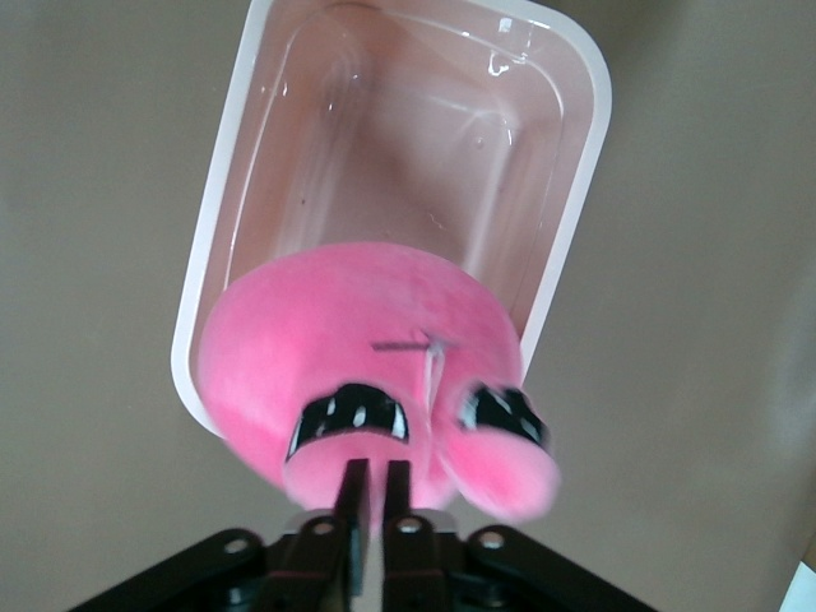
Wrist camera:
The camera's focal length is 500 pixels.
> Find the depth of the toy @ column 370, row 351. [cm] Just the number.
20.2
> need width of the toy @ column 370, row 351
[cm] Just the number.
14.2
